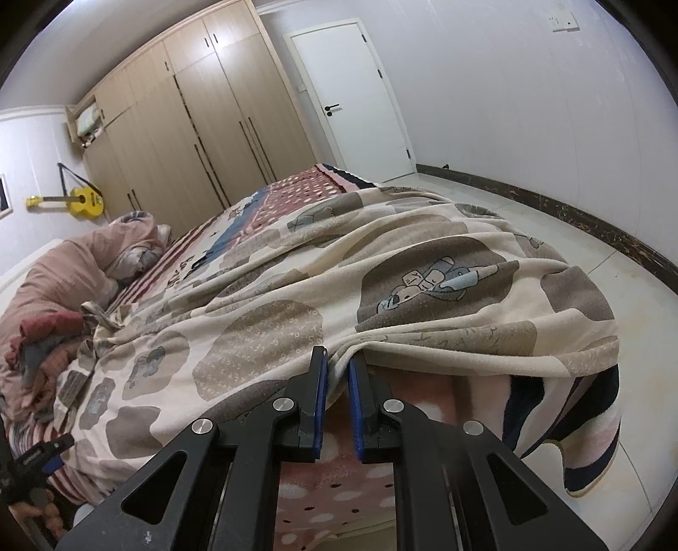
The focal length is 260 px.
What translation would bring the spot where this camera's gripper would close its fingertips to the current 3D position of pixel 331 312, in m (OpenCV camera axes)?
(-0.003, -0.020, 0.053)

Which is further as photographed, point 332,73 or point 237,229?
point 332,73

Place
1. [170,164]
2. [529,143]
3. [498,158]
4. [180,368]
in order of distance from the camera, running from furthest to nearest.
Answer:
1. [170,164]
2. [498,158]
3. [529,143]
4. [180,368]

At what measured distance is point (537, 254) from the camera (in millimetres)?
151

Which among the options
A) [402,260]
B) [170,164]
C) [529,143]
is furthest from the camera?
[170,164]

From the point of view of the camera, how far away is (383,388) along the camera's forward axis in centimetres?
8.9

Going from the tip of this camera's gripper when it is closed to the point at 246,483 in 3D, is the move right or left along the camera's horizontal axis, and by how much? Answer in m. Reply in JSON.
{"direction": "left", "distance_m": 0.021}

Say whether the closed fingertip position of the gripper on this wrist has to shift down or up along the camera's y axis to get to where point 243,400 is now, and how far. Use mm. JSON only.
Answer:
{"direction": "down", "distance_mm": 26}

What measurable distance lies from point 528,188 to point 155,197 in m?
2.92

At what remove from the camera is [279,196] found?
2.869 feet

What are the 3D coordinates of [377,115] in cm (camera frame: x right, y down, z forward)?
(47.3, -185.4, 233.0)

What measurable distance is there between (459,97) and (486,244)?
1939mm

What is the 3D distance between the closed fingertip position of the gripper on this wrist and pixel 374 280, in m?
0.07

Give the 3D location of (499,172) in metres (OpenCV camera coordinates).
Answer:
(1.143, -0.797, 1.398)

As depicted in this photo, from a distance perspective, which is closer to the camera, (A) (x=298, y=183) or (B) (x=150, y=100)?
(A) (x=298, y=183)

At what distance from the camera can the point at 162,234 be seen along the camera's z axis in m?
1.20

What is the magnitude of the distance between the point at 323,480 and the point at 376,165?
9.672 ft

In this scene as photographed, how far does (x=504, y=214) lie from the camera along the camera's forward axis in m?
1.27

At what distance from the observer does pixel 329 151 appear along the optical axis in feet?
8.14

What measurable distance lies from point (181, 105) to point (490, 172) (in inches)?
99.43

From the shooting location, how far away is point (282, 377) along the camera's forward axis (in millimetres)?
133

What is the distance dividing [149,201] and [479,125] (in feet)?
9.11

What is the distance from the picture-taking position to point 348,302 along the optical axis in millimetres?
182

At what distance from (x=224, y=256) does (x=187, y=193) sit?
200.2cm

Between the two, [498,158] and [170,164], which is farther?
[170,164]

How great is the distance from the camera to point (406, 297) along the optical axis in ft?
0.53

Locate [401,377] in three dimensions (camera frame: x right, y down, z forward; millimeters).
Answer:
(36, 46, 127)
